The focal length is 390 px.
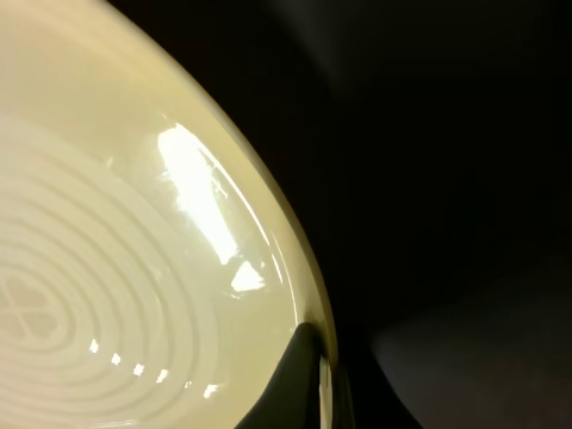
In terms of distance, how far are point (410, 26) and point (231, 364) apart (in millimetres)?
96

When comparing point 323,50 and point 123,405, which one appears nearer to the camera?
point 323,50

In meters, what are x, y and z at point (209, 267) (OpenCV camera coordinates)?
(-0.019, 0.013, 0.100)

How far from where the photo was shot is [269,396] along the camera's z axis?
0.061 metres

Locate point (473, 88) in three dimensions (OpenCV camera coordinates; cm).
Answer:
(3.5, -2.4, 7.0)

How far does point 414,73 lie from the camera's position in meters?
0.070

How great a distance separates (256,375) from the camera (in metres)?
0.112

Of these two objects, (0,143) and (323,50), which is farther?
(0,143)

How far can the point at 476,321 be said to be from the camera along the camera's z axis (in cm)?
9.2

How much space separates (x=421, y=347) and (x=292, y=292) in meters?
0.037

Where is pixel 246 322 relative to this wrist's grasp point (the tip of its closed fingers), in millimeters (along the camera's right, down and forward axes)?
(-19, -6, 10)

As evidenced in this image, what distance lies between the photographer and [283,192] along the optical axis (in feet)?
0.284

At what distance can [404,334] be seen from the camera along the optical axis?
97mm

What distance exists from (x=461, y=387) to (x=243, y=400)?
0.207 ft

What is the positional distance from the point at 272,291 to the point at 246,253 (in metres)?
0.012

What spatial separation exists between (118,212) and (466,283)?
0.282ft

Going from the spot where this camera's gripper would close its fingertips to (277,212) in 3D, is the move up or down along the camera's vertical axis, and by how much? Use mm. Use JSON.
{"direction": "up", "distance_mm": 35}

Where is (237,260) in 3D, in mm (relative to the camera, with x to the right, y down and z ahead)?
(-12, 11, 97)

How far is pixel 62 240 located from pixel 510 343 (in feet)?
0.389

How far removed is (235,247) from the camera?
96 millimetres

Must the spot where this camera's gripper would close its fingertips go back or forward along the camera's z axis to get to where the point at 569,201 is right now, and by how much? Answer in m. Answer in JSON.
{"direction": "back", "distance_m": 0.019}

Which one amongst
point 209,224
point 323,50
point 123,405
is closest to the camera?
point 323,50

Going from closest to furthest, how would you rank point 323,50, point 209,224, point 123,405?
point 323,50
point 209,224
point 123,405

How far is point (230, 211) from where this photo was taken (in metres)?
0.092

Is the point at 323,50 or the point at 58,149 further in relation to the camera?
the point at 58,149

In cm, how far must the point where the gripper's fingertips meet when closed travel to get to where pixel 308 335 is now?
1.4

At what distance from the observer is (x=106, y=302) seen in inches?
4.40
